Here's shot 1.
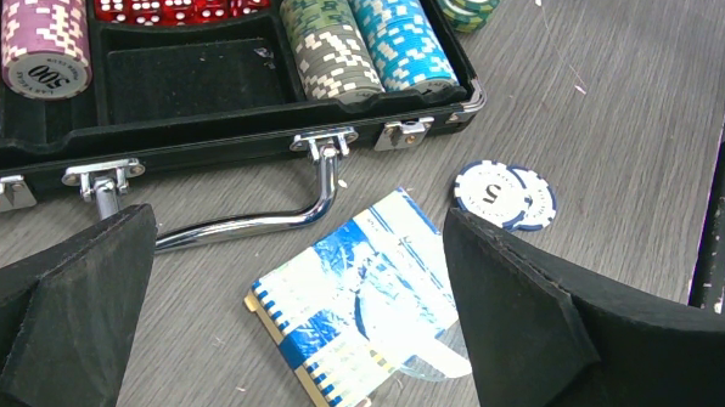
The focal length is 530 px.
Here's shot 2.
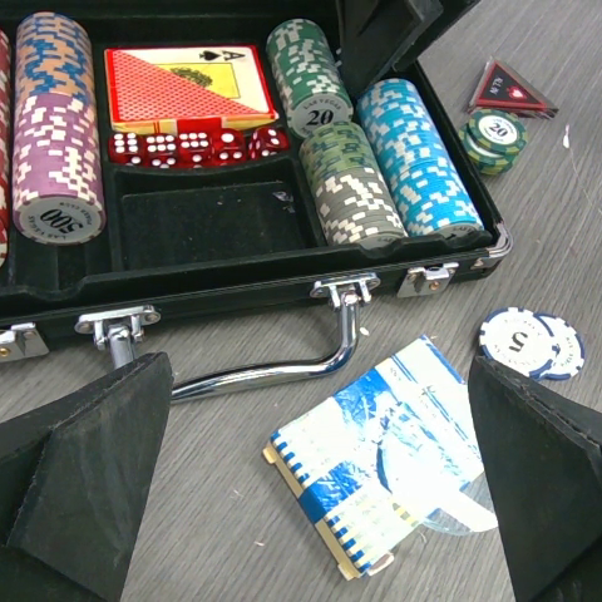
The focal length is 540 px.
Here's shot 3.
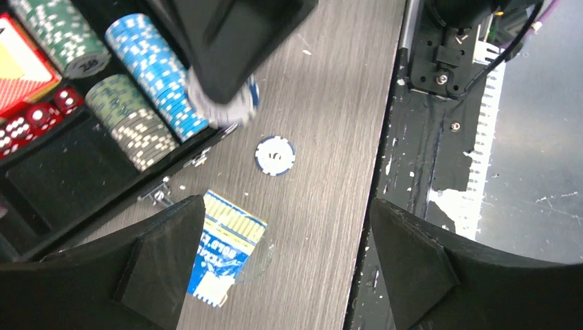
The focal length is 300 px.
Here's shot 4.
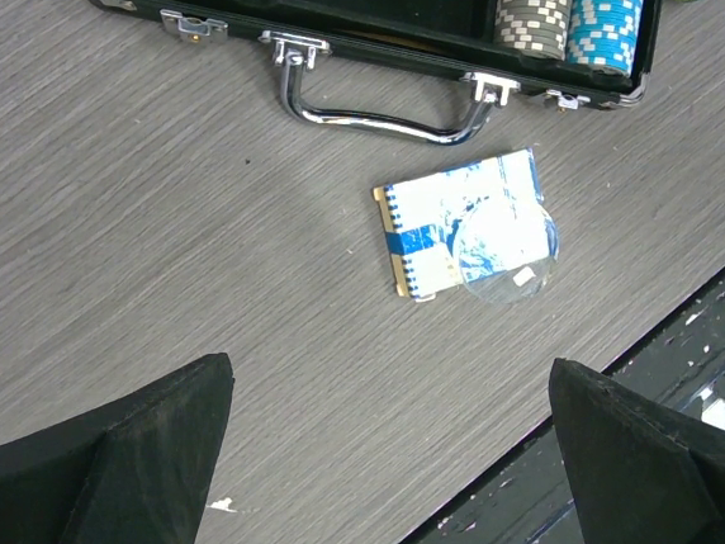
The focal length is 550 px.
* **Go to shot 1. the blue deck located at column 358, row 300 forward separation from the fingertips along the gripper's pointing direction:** 0.7 in.
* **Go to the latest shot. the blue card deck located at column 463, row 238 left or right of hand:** Right.
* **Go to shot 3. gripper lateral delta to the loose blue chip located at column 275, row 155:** 0.5 in to the left.
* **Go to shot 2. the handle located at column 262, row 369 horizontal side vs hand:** Left.
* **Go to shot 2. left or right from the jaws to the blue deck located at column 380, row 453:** Right.
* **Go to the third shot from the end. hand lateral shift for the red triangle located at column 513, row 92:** 5.6 in to the right.
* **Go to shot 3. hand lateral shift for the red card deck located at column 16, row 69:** 8.7 in to the left.
